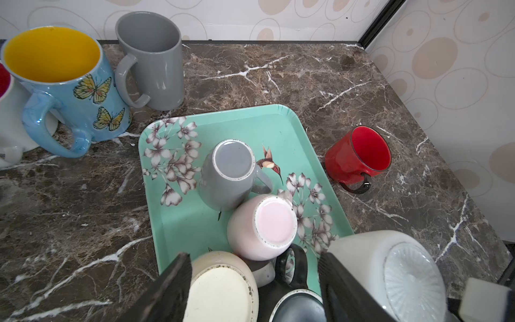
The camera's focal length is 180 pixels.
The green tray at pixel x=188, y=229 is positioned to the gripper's left.
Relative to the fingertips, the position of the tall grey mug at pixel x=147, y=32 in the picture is higher.
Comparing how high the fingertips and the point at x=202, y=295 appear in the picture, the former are higher.
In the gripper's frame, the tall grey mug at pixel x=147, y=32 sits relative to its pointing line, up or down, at 12.6cm up.
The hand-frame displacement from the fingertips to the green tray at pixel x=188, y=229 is 9.8cm to the left, 11.6cm down and 13.1cm forward.
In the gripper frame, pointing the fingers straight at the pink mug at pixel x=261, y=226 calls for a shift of 0.7cm to the right and 5.8cm down.
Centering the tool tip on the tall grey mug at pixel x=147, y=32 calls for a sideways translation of 16.1cm to the left.
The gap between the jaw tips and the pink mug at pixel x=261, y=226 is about 9.9cm.
